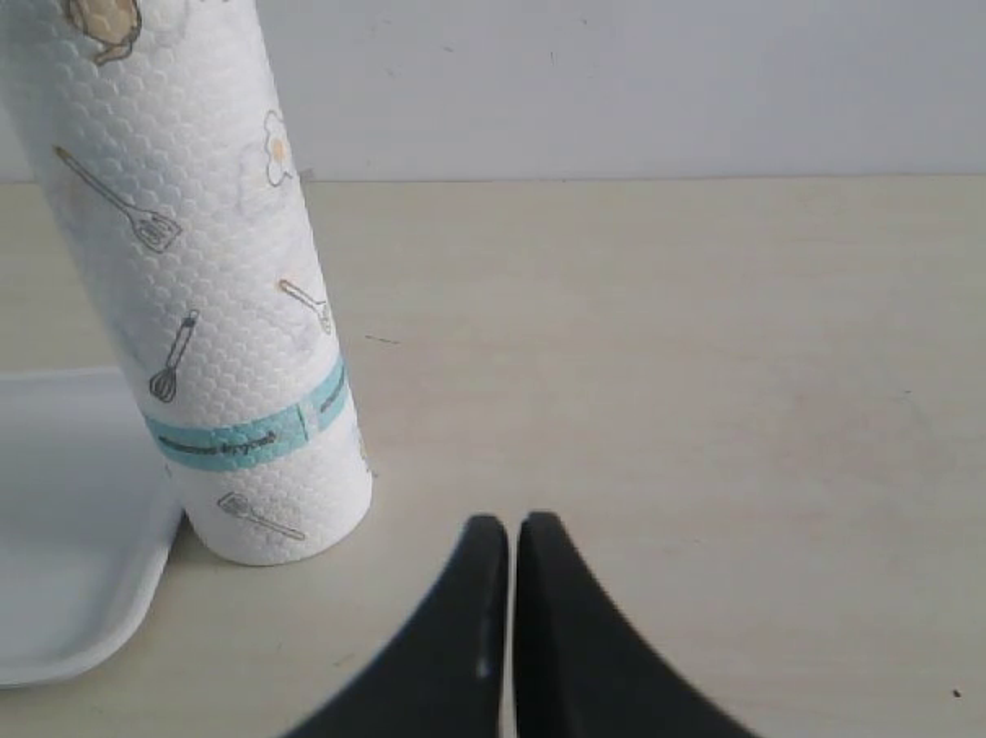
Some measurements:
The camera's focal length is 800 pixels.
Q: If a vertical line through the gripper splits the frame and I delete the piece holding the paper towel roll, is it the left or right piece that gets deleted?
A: left
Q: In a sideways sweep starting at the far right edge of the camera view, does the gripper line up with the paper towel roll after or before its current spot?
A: after
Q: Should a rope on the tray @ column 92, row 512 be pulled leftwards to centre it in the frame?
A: no
